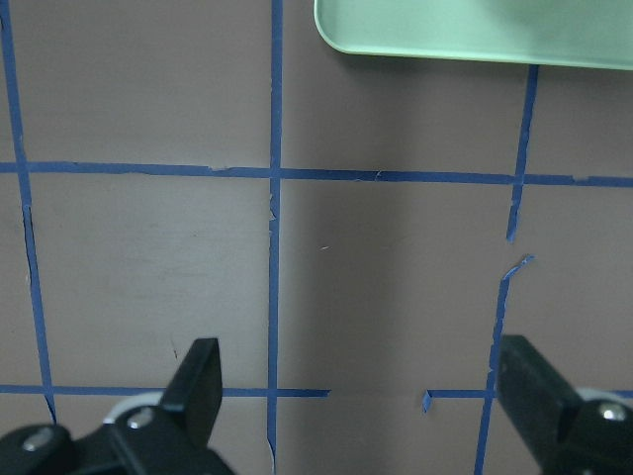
distance from camera to the spot at pixel (x=542, y=142): 45 centimeters
d_depth(the spot at pixel (x=83, y=305), the spot at pixel (x=613, y=416)): 37 centimeters
the spot at pixel (x=90, y=178) camera depth: 44 centimeters
point-to-point distance the spot at pixel (x=90, y=178)–the spot at pixel (x=83, y=305): 13 centimeters
